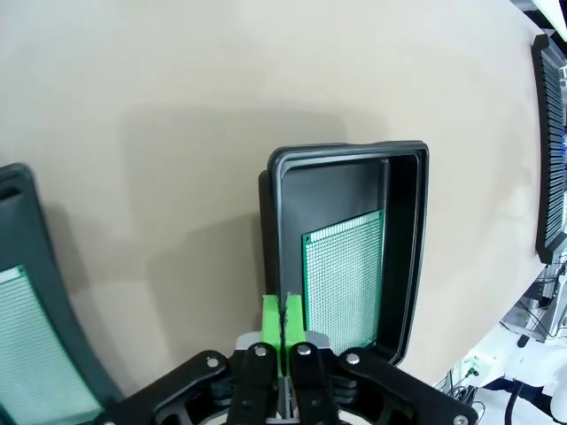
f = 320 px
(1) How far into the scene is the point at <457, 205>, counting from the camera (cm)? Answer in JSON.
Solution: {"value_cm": 32.8}
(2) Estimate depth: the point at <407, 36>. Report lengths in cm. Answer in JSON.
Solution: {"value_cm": 25.8}
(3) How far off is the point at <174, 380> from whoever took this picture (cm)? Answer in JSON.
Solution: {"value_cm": 9.1}
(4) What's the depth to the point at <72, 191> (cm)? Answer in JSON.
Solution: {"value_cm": 15.0}
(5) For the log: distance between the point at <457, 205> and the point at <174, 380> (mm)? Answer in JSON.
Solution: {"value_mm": 340}
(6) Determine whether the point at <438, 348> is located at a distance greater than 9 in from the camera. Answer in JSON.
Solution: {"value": true}
